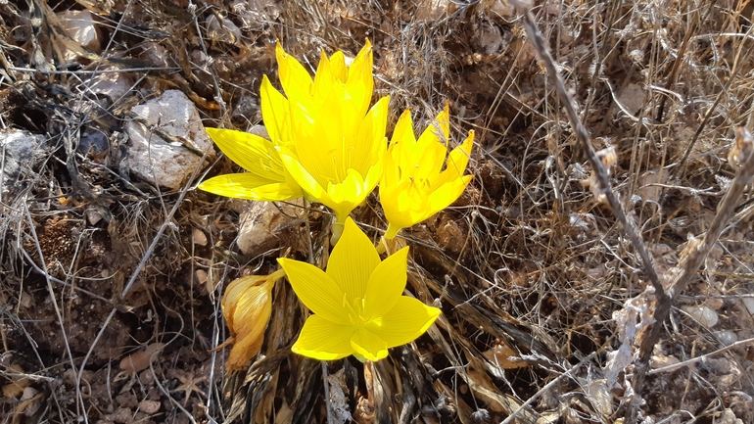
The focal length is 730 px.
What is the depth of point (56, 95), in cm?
38.9
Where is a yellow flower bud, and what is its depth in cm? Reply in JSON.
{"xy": [248, 315], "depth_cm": 32.7}
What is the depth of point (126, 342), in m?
0.37
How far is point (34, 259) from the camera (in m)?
0.36
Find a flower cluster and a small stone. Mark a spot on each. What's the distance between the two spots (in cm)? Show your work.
Flower cluster: at (340, 179), depth ≈ 33.1 cm
Small stone: at (162, 151), depth ≈ 38.3 cm
Difference across the image ≈ 9.7 cm
Depth difference = 38.3 - 33.1 = 5.2 cm
Distance = sqrt(difference across the image^2 + depth difference^2) = sqrt(9.7^2 + 5.2^2) = 11.0 cm
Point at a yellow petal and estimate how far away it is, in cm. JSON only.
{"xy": [251, 187], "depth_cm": 32.7}
